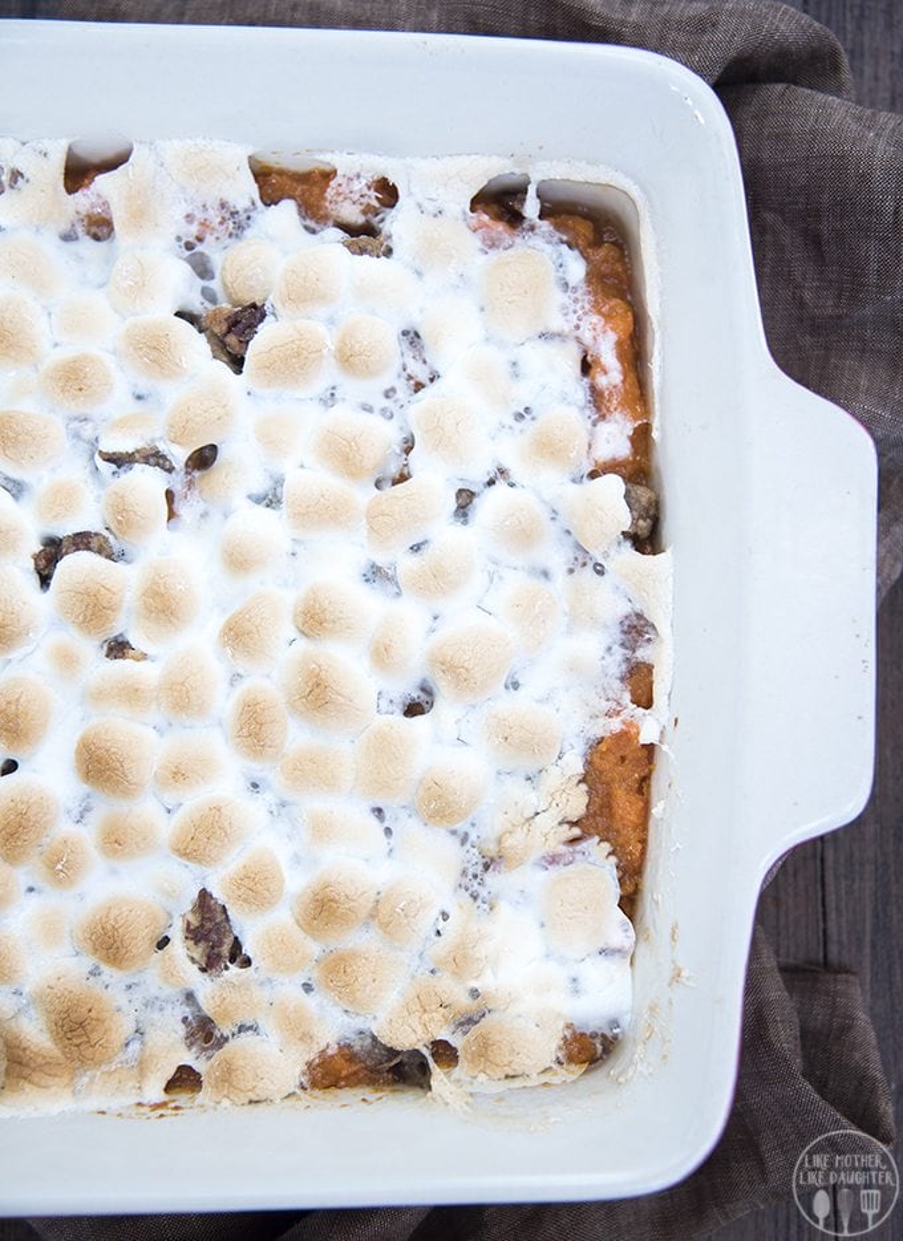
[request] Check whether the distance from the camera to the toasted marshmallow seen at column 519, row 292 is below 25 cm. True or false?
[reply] false
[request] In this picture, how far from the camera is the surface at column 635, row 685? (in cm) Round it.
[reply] 38 cm
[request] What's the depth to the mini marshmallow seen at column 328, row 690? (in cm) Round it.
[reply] 36 cm
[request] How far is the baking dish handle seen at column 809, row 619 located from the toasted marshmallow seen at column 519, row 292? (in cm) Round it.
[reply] 9 cm
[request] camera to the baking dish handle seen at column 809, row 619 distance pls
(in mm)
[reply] 361 mm
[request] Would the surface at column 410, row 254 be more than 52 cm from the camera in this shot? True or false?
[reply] false
